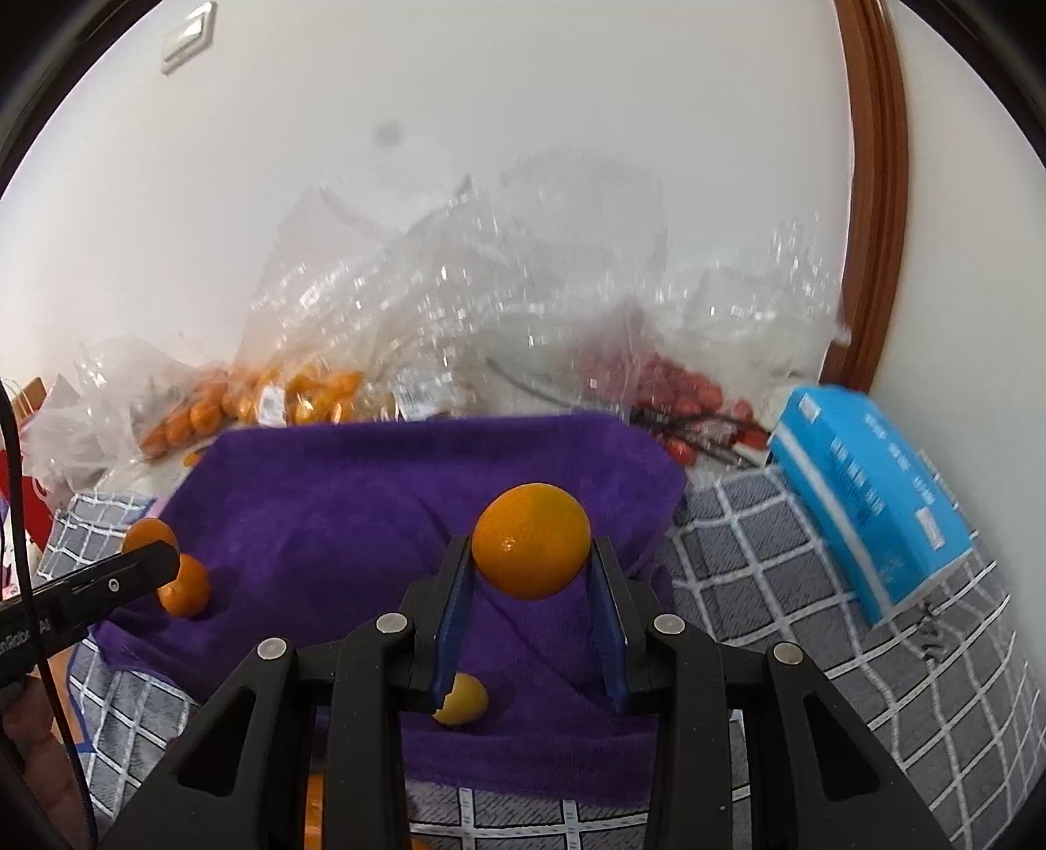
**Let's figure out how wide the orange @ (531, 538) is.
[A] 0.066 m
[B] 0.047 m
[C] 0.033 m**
C

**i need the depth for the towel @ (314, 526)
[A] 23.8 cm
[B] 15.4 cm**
A

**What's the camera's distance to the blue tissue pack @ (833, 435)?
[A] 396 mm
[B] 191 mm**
B

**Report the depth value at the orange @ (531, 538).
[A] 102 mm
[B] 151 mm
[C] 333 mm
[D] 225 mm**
A

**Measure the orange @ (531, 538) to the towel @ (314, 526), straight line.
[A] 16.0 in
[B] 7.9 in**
B

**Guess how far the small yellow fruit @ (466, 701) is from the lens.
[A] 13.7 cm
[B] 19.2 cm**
A

